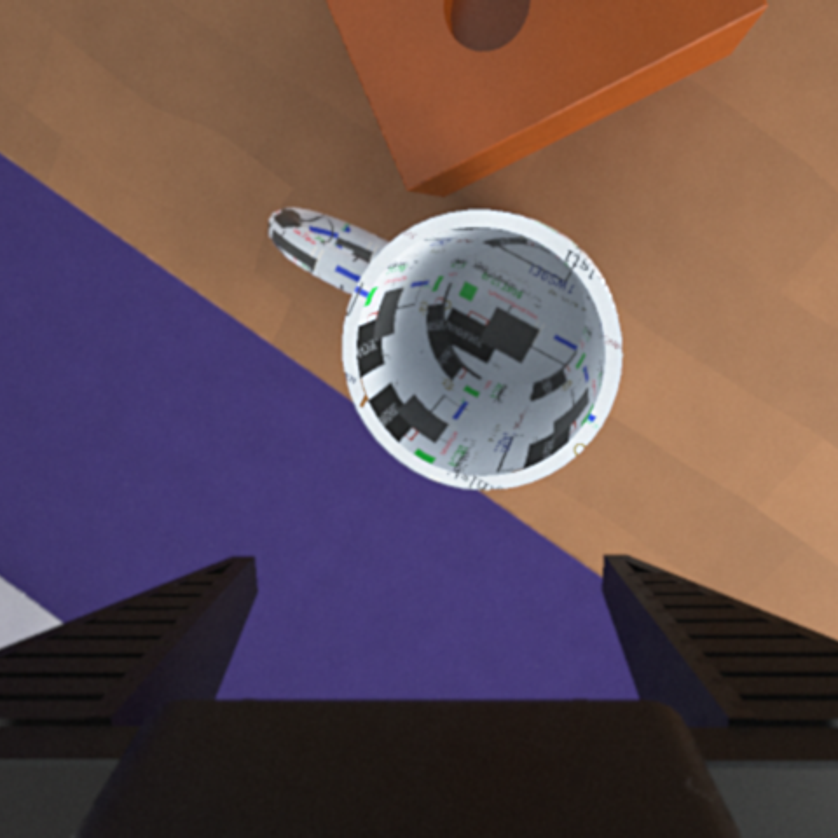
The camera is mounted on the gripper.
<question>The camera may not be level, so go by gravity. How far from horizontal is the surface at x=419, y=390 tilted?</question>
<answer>86 deg</answer>
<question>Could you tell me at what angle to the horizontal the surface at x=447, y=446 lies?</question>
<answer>89 deg</answer>
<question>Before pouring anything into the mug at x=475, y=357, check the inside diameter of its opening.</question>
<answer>64 millimetres</answer>
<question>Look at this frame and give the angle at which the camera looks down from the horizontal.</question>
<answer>68 deg</answer>
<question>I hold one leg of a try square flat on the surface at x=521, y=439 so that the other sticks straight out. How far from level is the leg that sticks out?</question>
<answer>3 deg</answer>
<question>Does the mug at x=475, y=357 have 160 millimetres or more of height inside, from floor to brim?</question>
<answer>no</answer>
